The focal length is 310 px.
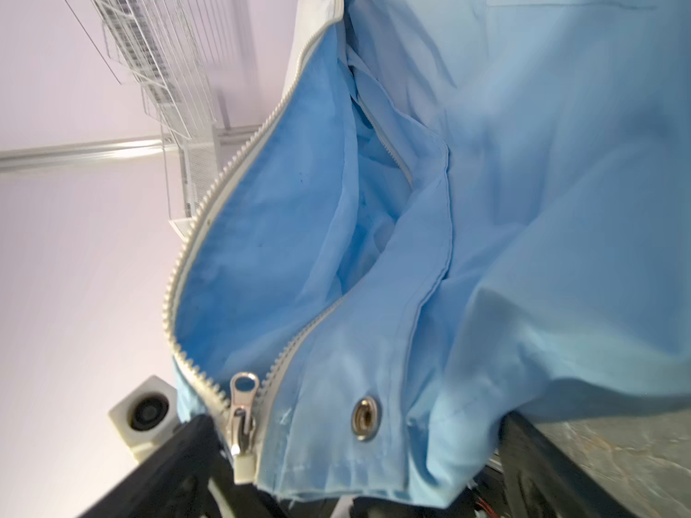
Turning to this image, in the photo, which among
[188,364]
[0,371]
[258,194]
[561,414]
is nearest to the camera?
[561,414]

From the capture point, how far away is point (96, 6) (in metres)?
0.487

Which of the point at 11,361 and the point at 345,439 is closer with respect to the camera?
the point at 345,439

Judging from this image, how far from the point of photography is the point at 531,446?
74mm

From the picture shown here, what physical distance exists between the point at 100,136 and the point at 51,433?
60.2 cm

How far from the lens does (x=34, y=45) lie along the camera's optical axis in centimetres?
54.8

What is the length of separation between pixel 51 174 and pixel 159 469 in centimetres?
97.8

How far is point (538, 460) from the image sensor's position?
69 mm

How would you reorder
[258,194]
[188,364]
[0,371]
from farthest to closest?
[0,371], [258,194], [188,364]

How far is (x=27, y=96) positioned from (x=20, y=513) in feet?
2.392

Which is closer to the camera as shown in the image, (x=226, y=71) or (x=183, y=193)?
(x=226, y=71)

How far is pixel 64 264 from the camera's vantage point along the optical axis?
0.717 m

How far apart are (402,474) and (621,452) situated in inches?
7.83

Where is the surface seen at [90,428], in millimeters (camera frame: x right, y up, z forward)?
(-497, -310, 641)

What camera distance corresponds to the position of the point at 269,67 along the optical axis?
70.0 centimetres

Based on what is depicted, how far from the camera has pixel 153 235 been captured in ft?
2.479

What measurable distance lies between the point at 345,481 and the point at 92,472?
2.555 ft

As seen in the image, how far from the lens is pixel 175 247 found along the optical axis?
0.754 metres

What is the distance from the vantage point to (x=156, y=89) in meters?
0.656

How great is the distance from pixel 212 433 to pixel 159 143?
0.886 metres

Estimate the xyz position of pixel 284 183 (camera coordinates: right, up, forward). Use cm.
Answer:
(-3.3, 4.0, 17.3)

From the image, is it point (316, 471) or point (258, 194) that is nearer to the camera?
point (316, 471)

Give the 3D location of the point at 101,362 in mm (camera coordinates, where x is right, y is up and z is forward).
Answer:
(-506, -199, 674)
